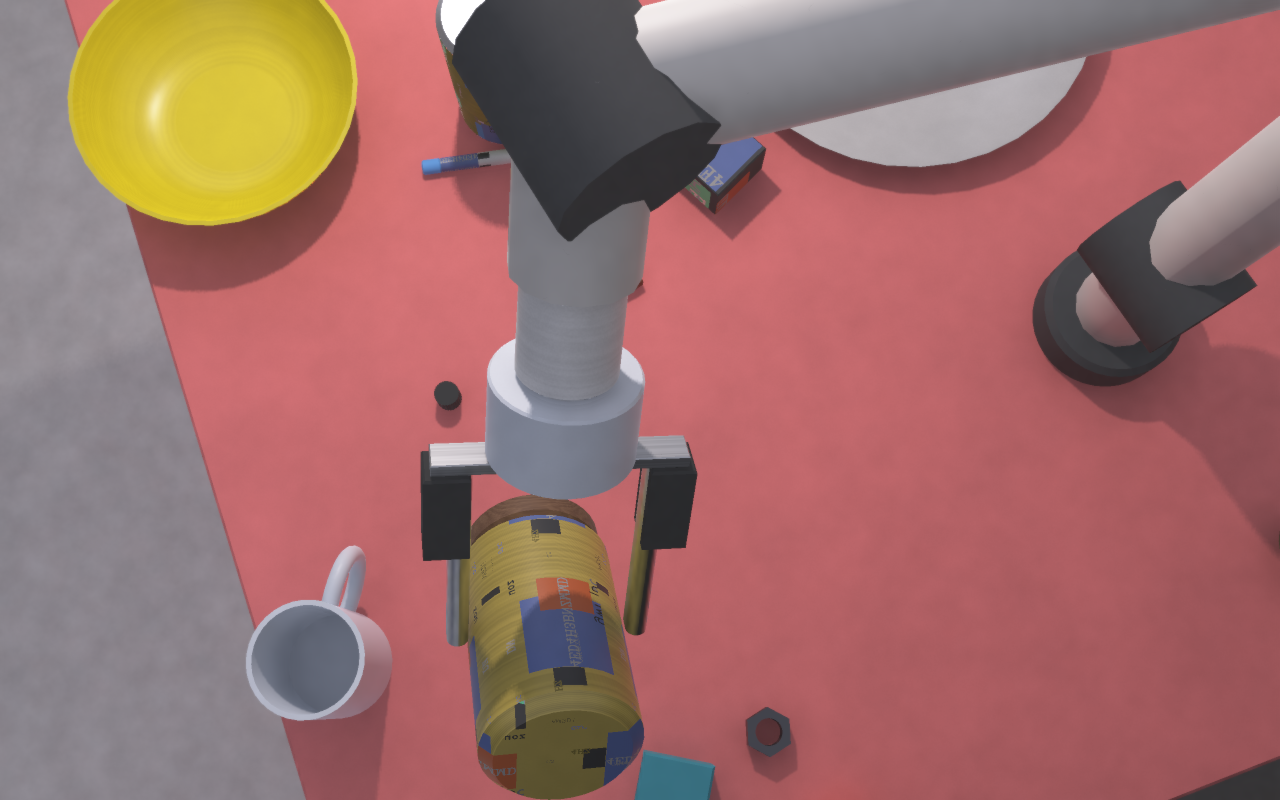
[request] Depth to the spot at [63, 307], please. (Unit: m) Format: JSON
[reply] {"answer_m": 1.820}
[request] Depth to the spot at [189, 202], please. (Unit: m) Format: JSON
[reply] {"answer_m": 0.892}
[request] Depth to the nut seen at [782, 738], please. (Unit: m) Format: JSON
[reply] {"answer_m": 0.825}
[request] Depth to the mug seen at [321, 651], please. (Unit: m) Format: JSON
[reply] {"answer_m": 0.844}
[request] Depth to the cap seen at [447, 395], please. (Unit: m) Format: JSON
[reply] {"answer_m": 0.868}
[request] Depth to the bowl seen at [211, 103], please. (Unit: m) Format: JSON
[reply] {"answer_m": 0.922}
